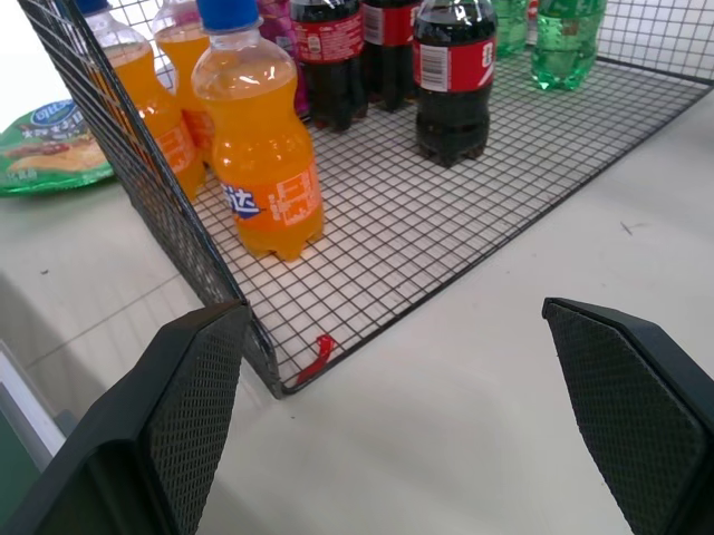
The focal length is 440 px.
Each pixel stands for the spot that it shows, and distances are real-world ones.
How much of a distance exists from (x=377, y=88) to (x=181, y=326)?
0.391 m

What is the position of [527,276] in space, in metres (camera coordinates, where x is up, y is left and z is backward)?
(-0.003, -0.104, -0.266)

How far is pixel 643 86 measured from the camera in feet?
1.387

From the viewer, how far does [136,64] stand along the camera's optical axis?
280 millimetres

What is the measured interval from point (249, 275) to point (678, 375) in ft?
0.858

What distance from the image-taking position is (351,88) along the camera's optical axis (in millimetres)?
383

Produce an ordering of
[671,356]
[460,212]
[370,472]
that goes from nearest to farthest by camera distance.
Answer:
1. [671,356]
2. [370,472]
3. [460,212]

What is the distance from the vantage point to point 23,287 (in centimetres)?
30.8

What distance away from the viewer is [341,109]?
1.286 ft

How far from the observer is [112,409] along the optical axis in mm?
61

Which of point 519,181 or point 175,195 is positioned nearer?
point 175,195

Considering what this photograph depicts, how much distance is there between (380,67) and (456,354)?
0.288 m

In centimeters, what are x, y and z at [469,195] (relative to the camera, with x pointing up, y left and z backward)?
(5.8, -8.5, -33.0)

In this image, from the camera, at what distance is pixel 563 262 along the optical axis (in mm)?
271

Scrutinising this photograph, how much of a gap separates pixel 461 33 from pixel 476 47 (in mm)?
14

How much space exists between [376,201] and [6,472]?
0.264 metres

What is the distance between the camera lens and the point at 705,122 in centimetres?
36.5

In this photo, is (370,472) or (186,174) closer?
(370,472)

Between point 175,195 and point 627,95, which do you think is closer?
point 175,195

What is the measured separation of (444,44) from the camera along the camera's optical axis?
291 mm

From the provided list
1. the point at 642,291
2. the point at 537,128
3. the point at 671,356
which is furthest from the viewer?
the point at 537,128

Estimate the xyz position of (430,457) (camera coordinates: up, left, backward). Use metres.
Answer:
(-0.084, -0.033, -0.197)

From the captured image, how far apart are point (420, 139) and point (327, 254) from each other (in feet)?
0.431
